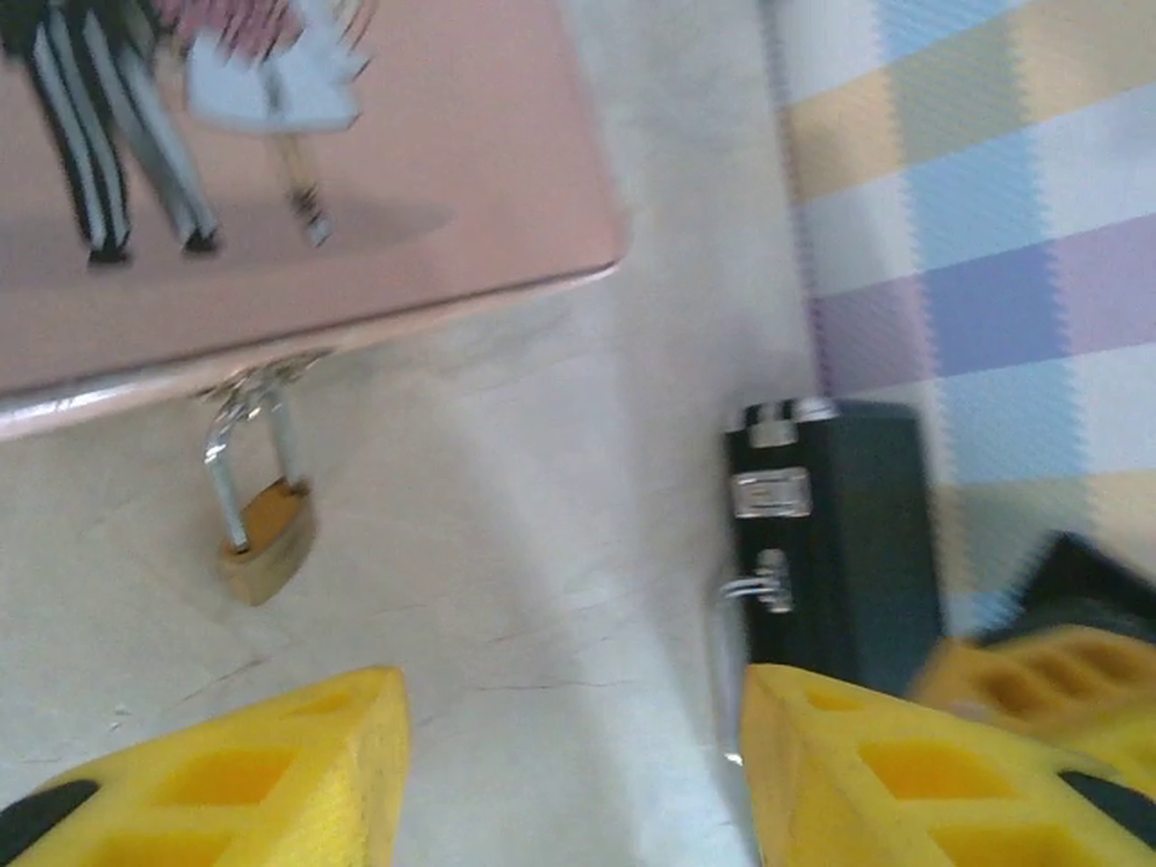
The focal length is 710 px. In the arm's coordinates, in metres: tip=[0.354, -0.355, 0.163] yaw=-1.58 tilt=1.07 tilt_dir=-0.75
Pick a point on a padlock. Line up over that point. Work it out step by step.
Padlock: pixel (266, 546)
Going straight down, the gripper lands at: (135, 664)
Offset right in the picture ≈ 0.019 m
Offset up in the picture ≈ 0.029 m
Picture right, in the arm's axes = (cos(yaw), sin(yaw)) = (cos(-1.58), sin(-1.58)) = (-0.009, -1.000)
Picture up, in the arm's axes = (-sin(yaw), cos(yaw)) = (1.000, -0.009)
Move = offset right * picture right + offset up * picture up = 0.019 * (-0.009, -1.000) + 0.029 * (1.000, -0.009) = (0.029, -0.019) m
Target = tip + move = (0.354, -0.355) + (0.029, -0.019) = (0.383, -0.374) m
Length of the move = sqrt(0.029^2 + (-0.019)^2) = 0.035 m
Lined up to begin with (within 0.02 m)? 0.035 >= 0.02, so no
